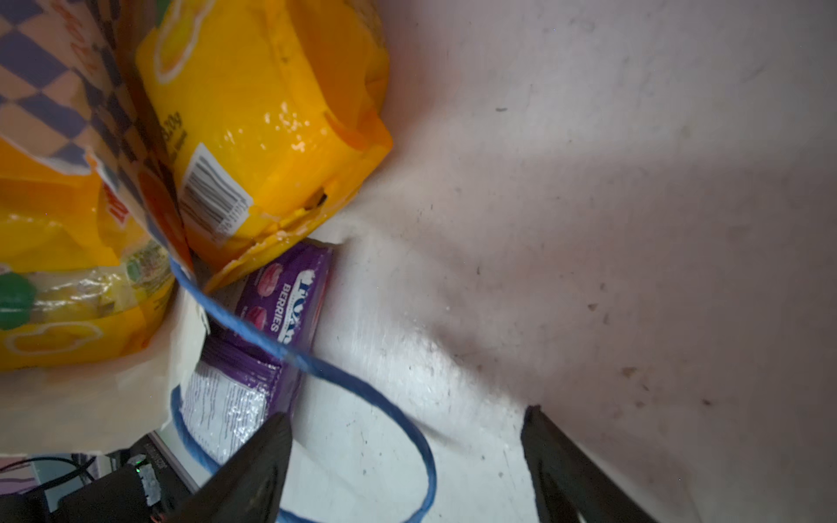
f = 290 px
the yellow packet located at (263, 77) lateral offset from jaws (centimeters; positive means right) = -3.4
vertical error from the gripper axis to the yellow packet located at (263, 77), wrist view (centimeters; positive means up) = 9.3
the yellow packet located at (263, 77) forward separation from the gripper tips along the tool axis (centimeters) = 2.5
